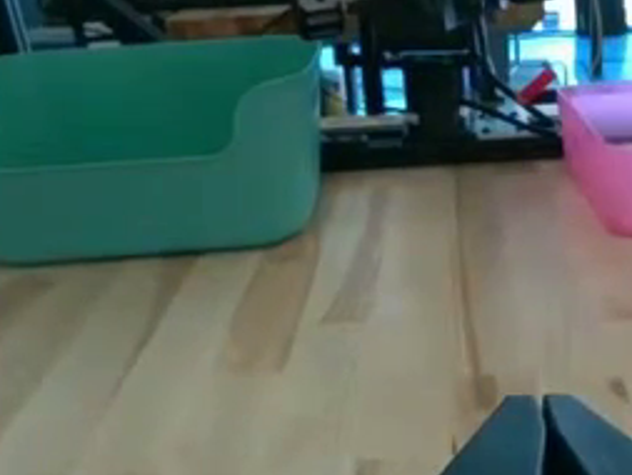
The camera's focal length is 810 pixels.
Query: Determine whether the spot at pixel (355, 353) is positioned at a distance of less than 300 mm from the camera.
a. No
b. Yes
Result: a.
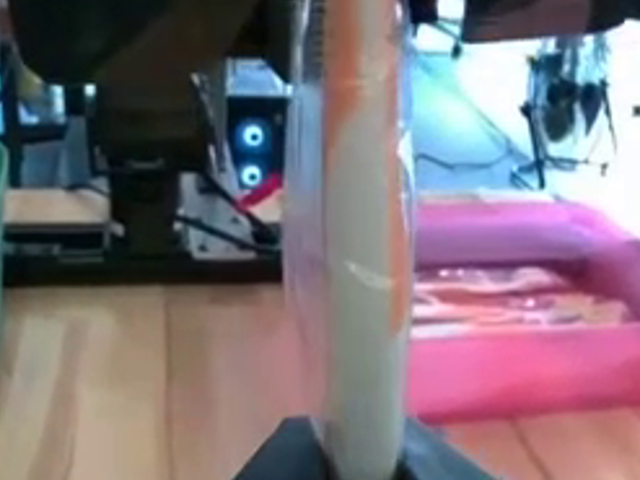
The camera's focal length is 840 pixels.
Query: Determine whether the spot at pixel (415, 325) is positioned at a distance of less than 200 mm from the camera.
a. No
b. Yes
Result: a.
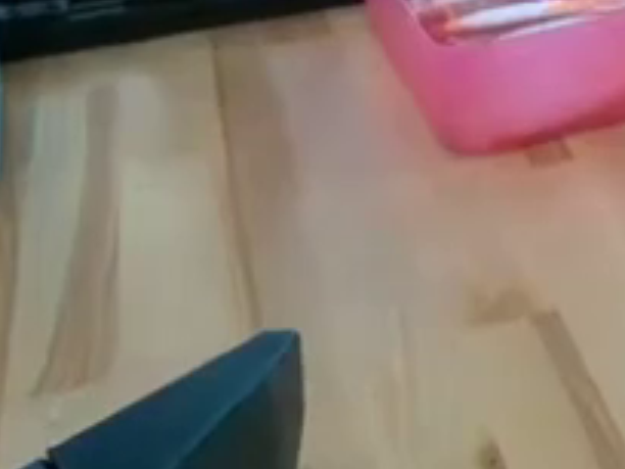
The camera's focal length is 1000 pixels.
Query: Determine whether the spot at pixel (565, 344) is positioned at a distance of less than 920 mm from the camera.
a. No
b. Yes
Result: b.
